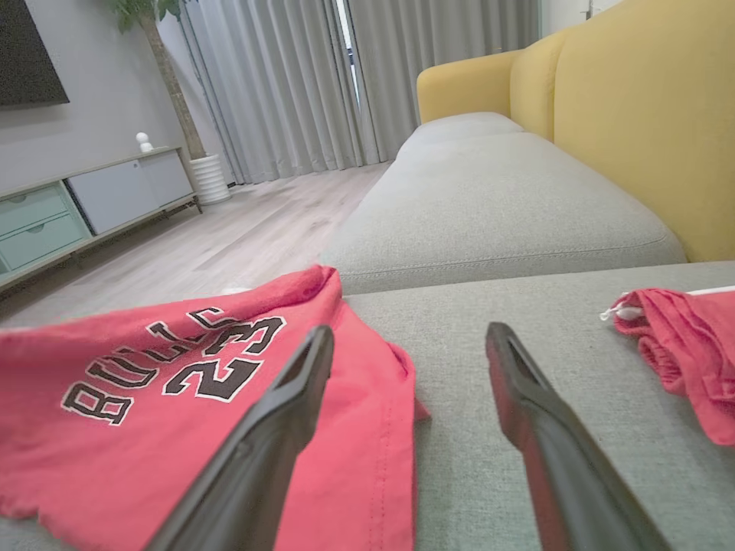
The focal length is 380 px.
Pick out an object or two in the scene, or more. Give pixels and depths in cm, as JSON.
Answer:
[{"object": "yellow backrest", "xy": [717, 138], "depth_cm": 43.1}]

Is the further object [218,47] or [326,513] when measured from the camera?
[218,47]

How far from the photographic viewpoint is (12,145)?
7.032 ft

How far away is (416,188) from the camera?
80.4cm

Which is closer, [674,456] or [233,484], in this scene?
[233,484]

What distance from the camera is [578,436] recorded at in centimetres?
7.0

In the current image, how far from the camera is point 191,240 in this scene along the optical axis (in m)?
2.32

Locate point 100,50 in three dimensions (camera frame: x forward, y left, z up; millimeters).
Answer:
(2712, 1764, 1492)

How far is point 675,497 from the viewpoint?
0.15 meters

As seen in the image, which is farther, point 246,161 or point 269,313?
point 246,161

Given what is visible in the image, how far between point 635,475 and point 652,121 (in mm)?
649

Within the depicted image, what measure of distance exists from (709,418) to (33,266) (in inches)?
94.73

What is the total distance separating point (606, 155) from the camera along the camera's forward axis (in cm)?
79.7

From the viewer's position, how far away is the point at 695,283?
313 mm

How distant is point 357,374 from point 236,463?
179 mm

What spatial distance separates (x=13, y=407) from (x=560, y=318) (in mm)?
423

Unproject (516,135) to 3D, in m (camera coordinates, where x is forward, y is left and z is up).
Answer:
(1.270, -0.504, 0.472)

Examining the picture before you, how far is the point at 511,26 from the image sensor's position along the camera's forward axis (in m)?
2.92
